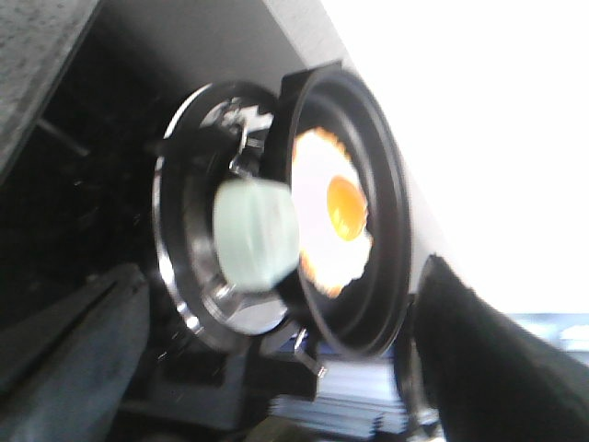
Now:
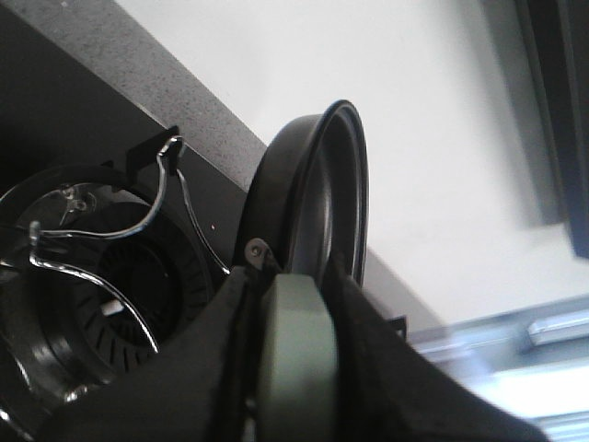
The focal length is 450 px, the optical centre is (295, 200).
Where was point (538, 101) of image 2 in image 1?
out of view
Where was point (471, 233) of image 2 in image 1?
[551, 226]
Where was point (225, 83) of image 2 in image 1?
[356, 28]
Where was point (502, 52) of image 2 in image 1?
out of view
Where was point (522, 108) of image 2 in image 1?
out of view
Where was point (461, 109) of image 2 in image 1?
out of view
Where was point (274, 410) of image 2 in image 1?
moved
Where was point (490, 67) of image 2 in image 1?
out of view
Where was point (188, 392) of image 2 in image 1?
on the gripper
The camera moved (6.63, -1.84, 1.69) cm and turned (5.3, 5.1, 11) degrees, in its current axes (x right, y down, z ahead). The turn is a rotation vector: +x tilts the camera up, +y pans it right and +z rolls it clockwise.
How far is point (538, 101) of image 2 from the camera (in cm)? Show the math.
Same point in image 1: out of view, so can't triangulate
Depth ≈ 50.0 cm
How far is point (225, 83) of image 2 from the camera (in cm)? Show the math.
Same point in image 1: (356, 28)
Lens distortion: small
Without the rotation = (356, 28) rotated by (-5.3, -5.1, -11) degrees = (286, 70)
Shift in x = 286 - 225 = 61 px
Pixels from centre = 286 - 295 = -9 px
Depth = (focal length * move right - pixels from centre * move ahead) / shift = (450 * 6.63 - (-9) * 1.69) / 61 = (2983.5 - (-15.21)) / 61 = 2998.71 / 61 = 49.2 cm
